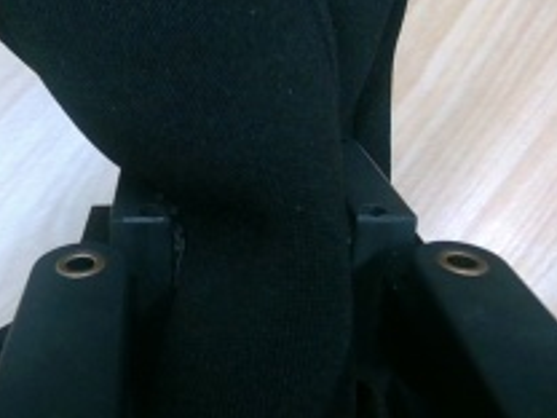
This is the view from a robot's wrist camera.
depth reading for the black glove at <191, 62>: 8.2 centimeters
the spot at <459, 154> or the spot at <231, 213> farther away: the spot at <459, 154>
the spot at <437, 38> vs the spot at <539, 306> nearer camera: the spot at <539, 306>
